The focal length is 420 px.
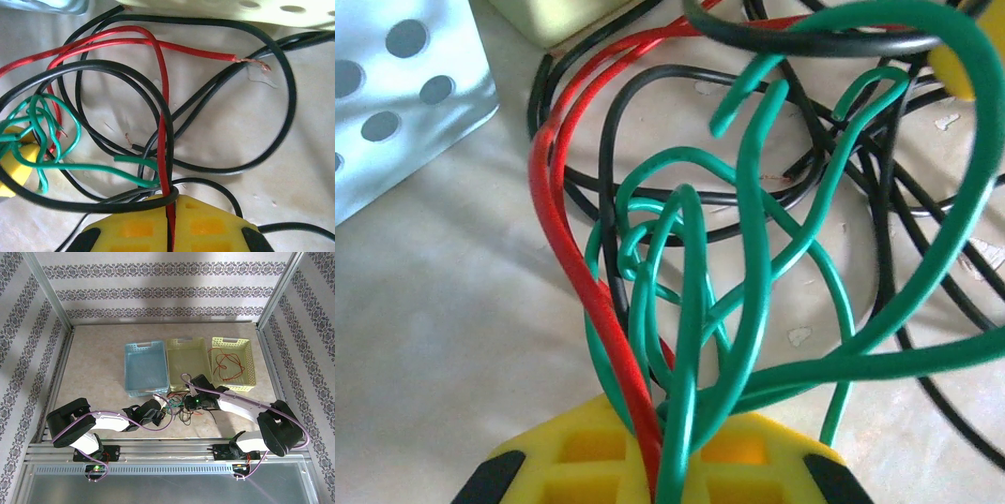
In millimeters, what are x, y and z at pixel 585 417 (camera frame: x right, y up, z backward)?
(-15, -30, -75)

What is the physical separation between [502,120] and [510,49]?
0.03 metres

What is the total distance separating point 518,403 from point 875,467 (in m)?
0.09

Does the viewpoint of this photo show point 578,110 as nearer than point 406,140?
No

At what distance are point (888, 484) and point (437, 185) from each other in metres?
0.14

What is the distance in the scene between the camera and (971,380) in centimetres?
11.3

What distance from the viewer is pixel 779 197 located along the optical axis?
0.397ft

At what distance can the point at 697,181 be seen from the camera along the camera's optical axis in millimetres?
123

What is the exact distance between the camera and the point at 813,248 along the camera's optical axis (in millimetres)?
115

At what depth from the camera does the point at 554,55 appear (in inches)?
5.15

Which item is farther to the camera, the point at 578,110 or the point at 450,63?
the point at 578,110

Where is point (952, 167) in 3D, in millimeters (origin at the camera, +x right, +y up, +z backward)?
(90, 27, -135)

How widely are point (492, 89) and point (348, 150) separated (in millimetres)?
38

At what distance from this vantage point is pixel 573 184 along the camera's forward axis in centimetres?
11.6

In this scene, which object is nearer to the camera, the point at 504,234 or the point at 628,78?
the point at 504,234

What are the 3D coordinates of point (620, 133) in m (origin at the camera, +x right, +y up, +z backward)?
(-0.015, 0.035, -0.125)

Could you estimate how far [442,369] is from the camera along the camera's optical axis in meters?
0.10

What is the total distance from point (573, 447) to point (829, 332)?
0.241ft

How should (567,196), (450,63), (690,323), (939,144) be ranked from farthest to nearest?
(939,144)
(567,196)
(450,63)
(690,323)

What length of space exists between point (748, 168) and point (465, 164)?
88 mm

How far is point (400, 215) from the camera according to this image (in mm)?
109

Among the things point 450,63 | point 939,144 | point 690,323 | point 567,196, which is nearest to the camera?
point 690,323

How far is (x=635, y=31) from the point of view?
13.8 centimetres
